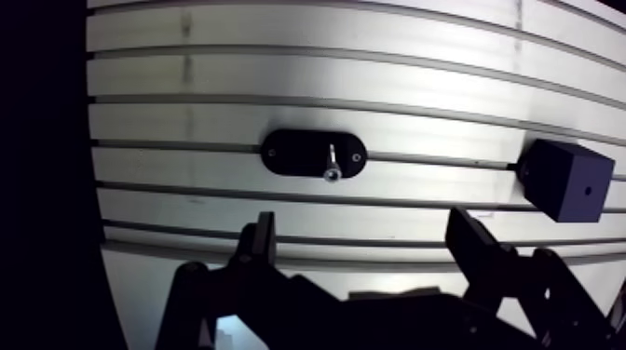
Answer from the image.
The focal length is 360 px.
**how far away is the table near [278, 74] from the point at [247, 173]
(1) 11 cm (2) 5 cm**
(1) 11 cm

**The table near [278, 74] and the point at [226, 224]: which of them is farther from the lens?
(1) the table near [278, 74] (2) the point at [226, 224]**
(2) the point at [226, 224]

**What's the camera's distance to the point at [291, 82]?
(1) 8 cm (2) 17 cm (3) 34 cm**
(3) 34 cm

